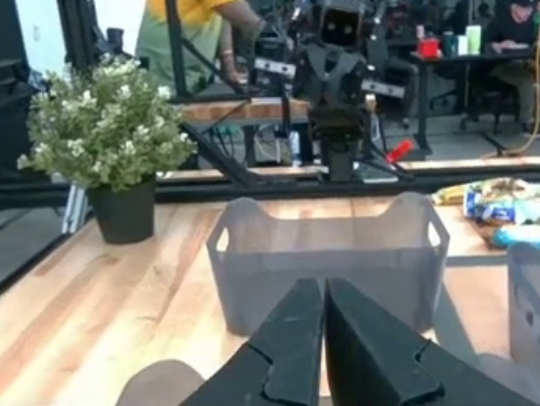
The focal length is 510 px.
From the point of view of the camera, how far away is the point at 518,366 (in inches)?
14.11

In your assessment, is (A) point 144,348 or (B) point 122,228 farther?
(B) point 122,228

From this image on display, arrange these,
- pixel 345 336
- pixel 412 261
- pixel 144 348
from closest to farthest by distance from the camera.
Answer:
pixel 345 336 → pixel 412 261 → pixel 144 348

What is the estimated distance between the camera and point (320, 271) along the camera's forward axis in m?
0.400

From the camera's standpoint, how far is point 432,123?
5.100 metres

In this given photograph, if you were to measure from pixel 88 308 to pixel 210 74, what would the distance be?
1626 millimetres

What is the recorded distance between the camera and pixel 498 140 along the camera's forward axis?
15.095 ft

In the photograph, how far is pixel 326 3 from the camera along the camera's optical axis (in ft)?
1.867

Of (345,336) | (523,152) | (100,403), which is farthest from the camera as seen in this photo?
(523,152)

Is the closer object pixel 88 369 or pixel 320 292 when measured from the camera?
pixel 320 292

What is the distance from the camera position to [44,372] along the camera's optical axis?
401 millimetres

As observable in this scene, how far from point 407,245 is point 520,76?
4.497 metres

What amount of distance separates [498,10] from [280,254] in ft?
15.247

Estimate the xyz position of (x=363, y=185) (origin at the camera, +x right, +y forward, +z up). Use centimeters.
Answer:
(13.8, 74.8, 2.5)

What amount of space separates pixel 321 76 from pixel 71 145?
273 mm

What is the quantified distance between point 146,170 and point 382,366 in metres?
0.518

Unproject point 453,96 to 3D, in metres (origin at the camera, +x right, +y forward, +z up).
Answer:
(1.717, 4.773, 0.995)

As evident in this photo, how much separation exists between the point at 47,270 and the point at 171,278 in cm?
15.4

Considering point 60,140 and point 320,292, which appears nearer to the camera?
point 320,292

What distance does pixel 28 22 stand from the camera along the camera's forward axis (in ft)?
11.134

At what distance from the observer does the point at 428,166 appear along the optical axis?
847 mm

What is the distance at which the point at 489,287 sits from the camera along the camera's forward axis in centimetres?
47.3

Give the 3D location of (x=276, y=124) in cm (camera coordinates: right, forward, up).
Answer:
(2.2, 174.7, 26.4)
